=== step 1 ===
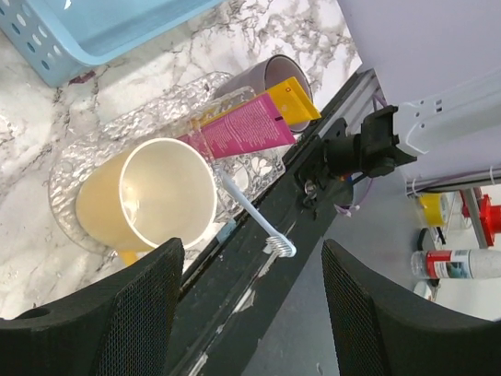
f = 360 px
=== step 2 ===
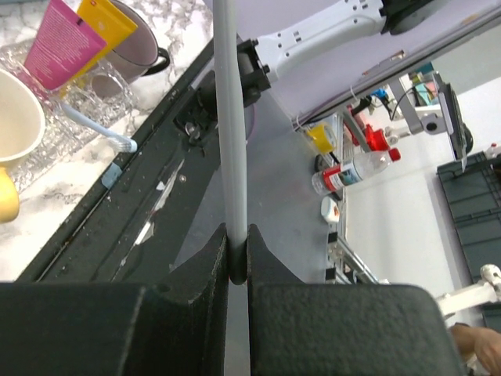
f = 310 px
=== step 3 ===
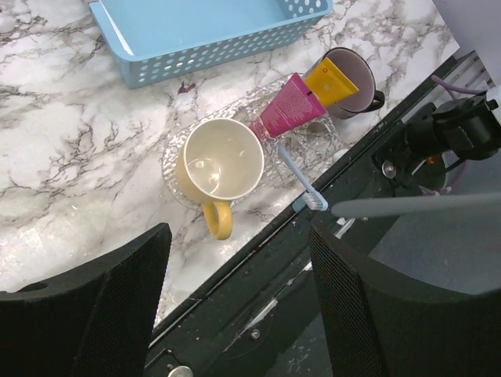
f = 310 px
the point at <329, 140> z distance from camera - 37.2 centimeters.
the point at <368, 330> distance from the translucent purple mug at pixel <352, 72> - 41.7 centimeters.
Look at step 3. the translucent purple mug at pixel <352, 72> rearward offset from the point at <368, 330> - 34.9 centimeters.
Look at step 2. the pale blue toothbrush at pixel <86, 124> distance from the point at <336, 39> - 37.6 centimeters.
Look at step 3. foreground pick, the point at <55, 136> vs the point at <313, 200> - The point at <313, 200>.
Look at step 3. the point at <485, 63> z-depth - 66.0 centimeters.
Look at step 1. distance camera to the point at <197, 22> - 44.5 centimeters.
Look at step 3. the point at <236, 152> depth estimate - 34.2 centimeters.
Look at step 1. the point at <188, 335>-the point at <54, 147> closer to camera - The point at <54, 147>.
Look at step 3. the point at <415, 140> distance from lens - 51.6 centimeters.
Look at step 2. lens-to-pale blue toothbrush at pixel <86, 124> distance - 28.6 centimeters.
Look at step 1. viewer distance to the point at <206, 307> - 39.4 centimeters.
